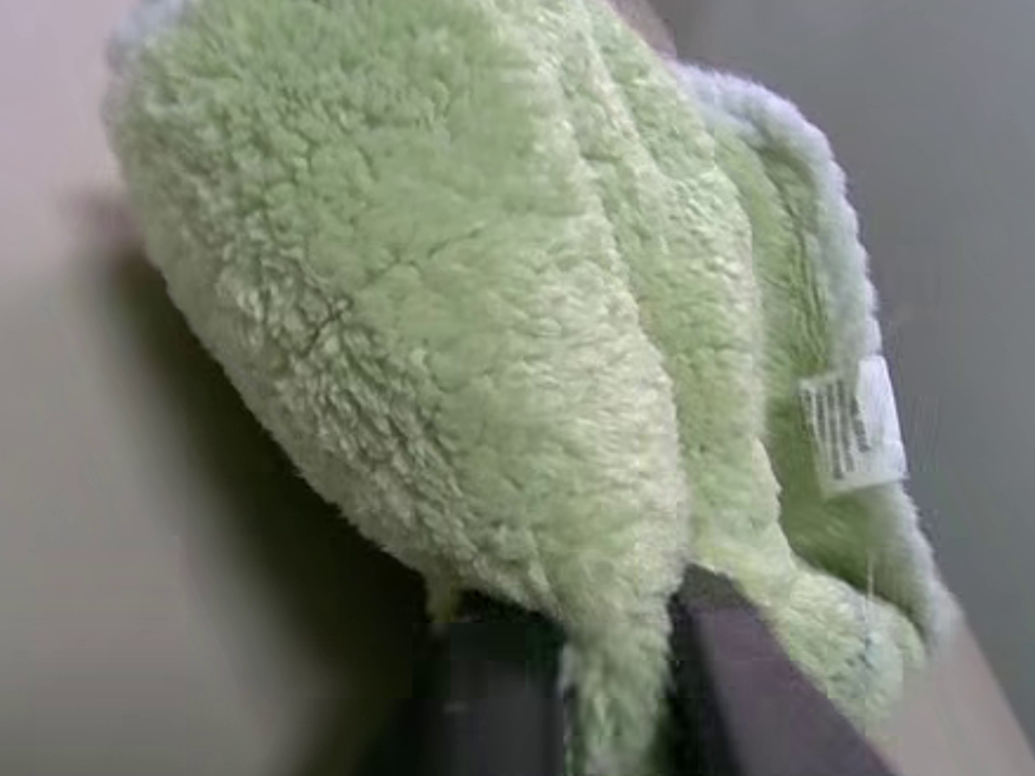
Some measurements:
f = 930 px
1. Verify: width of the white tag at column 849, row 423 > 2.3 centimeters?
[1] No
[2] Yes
[1] No
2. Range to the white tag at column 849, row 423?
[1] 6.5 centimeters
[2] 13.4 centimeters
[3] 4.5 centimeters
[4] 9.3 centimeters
[2] 13.4 centimeters
